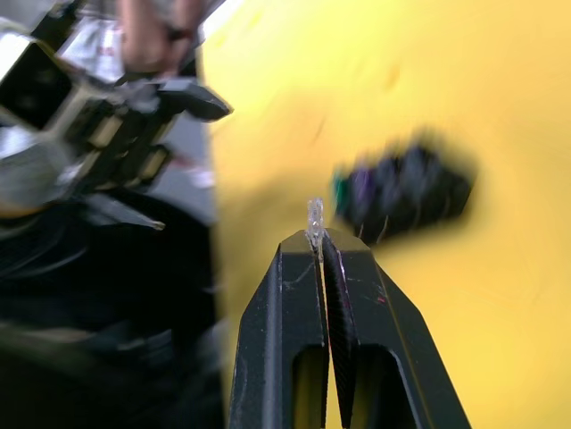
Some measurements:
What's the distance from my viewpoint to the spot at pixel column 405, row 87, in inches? Approximately 9.6 in
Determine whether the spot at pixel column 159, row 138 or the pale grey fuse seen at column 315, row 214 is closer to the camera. The pale grey fuse seen at column 315, row 214
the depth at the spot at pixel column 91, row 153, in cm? Approximately 21.3 cm
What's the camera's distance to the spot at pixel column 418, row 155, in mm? Approximately 181 mm
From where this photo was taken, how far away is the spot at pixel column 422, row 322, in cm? Approximately 6.4 cm
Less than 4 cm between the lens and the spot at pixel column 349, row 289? Nope
